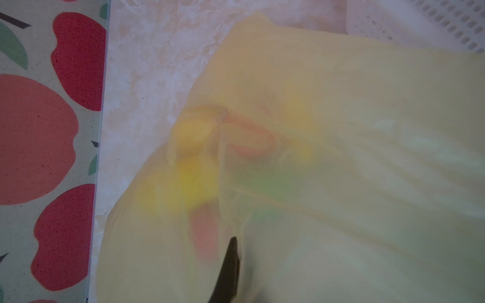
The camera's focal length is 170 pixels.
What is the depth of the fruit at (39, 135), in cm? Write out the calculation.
True span ≈ 18.3 cm
Opposite edges: (39, 83), (39, 197)
Apparent span = 197 - 83 = 114 px
Depth = focal length * true span / apparent span = 170 * 18.3 / 114 = 27.3 cm
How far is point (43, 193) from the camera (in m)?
0.296
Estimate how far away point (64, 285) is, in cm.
32.6
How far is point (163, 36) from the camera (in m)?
0.310
